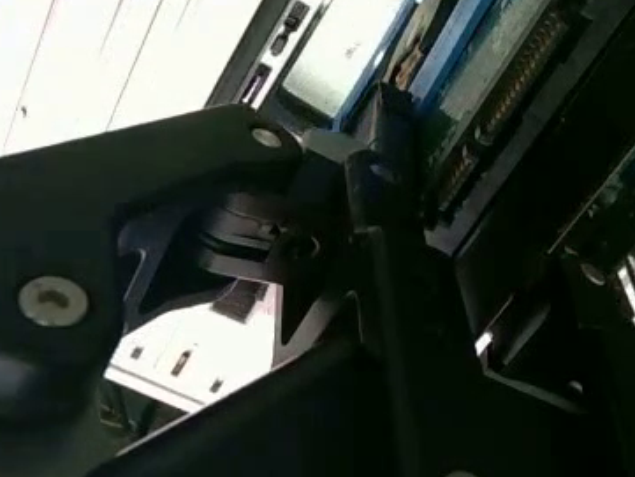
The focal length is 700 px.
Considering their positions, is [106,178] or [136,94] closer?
[106,178]

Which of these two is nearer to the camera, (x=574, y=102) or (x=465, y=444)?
(x=465, y=444)

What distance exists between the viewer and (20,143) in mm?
566

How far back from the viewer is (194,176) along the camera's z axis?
0.097m

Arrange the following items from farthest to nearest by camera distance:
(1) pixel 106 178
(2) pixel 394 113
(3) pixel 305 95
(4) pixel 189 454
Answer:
(3) pixel 305 95, (2) pixel 394 113, (1) pixel 106 178, (4) pixel 189 454

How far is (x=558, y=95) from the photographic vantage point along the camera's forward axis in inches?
4.27

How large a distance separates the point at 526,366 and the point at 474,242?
0.076 ft

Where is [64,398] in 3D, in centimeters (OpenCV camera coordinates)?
(-2.3, 1.5, 7.0)

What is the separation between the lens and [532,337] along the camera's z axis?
0.389 ft

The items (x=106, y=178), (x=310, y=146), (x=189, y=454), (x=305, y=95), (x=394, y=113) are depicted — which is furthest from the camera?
(x=305, y=95)

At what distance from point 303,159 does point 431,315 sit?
3.9 centimetres

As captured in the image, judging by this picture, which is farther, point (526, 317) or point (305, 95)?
point (305, 95)

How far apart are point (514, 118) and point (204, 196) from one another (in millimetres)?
51

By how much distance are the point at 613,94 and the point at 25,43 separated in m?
0.493

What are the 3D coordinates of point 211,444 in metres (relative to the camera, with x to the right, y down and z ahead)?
(-0.010, 0.019, 0.068)

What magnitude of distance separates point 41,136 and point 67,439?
1.748ft

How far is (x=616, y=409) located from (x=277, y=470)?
0.141 feet

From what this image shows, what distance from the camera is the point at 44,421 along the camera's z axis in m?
0.070

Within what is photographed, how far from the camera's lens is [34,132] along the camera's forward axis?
1.831ft

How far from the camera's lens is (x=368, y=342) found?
0.274 ft

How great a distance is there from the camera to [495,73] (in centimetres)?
11.7

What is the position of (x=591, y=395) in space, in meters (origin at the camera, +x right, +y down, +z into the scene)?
(0.037, 0.021, 0.091)

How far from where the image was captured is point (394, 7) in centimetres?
29.9
